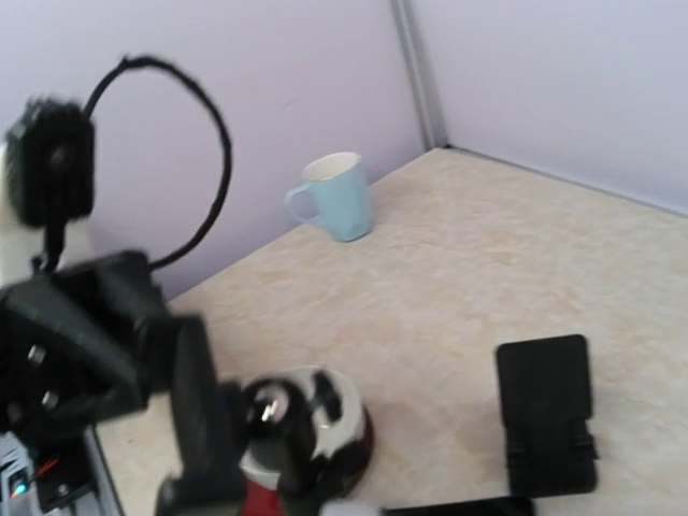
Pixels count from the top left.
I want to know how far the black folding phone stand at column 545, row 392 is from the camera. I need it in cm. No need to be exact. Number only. 38
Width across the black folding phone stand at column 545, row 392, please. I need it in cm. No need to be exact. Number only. 7
